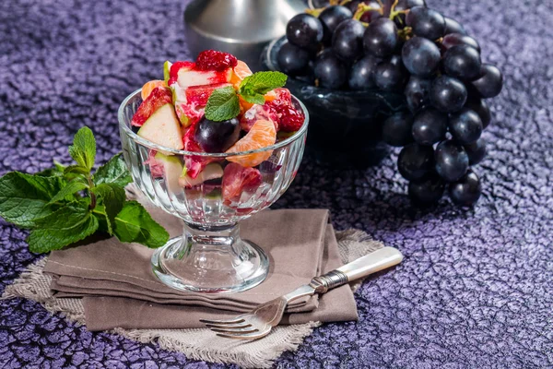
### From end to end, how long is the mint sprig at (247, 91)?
4.4 centimetres

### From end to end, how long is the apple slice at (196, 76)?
3.1 centimetres

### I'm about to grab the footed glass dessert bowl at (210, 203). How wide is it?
8.9 centimetres

